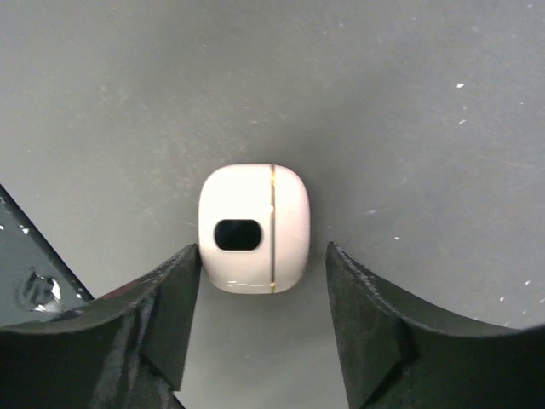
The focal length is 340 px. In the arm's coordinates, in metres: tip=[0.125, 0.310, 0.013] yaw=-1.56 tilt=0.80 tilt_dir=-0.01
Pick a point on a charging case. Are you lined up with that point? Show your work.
Charging case: at (254, 212)
Where the gripper would land if lowered straight down: (264, 252)
Offset right in the picture ≈ -0.004 m
Offset up in the picture ≈ 0.020 m
Picture right, in the arm's axes = (cos(yaw), sin(yaw)) = (cos(-1.56), sin(-1.56)) = (0.011, -1.000)
Picture up, in the arm's axes = (-sin(yaw), cos(yaw)) = (1.000, 0.011)
Move = offset right × picture right + offset up × picture up = -0.004 × (0.011, -1.000) + 0.020 × (1.000, 0.011) = (0.020, 0.004) m
Target = tip + move = (0.125, 0.310) + (0.020, 0.004) = (0.145, 0.314) m
Distance to move = √(0.020² + 0.004²) = 0.02040 m
Lined up (within 0.02 m)? 0.02040 ≥ 0.02, so no
